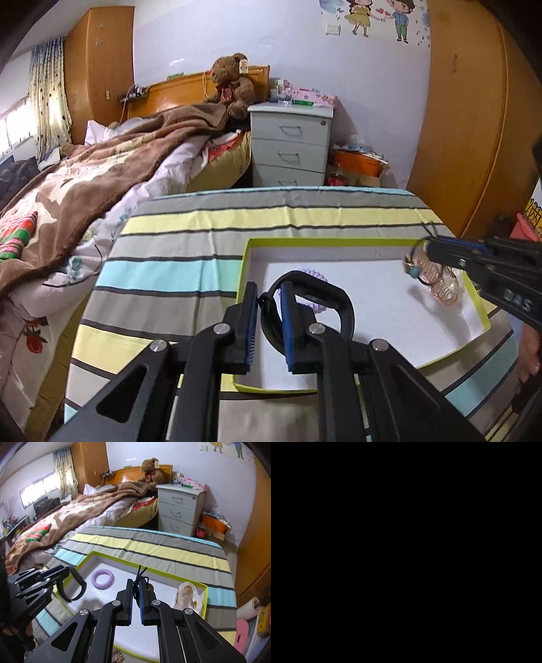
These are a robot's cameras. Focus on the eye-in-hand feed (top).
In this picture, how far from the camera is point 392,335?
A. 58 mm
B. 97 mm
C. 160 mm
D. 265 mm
C. 160 mm
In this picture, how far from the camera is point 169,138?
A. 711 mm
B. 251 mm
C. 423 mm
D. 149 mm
A. 711 mm
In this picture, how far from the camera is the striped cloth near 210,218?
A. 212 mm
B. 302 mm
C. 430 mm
B. 302 mm
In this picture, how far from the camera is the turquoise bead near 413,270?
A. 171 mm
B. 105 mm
A. 171 mm
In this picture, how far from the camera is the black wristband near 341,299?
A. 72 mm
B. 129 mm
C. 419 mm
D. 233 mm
B. 129 mm
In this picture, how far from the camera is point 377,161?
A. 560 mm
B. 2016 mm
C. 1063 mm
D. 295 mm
C. 1063 mm
